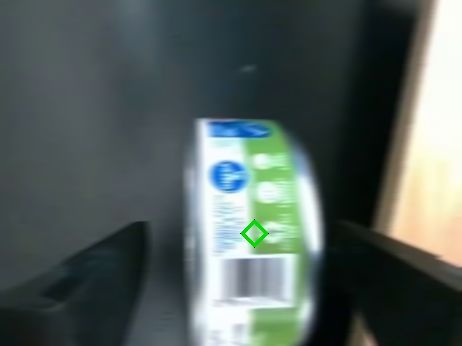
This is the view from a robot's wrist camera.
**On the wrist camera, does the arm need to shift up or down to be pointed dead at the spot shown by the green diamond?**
Up.

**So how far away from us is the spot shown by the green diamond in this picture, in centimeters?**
About 9 centimeters.

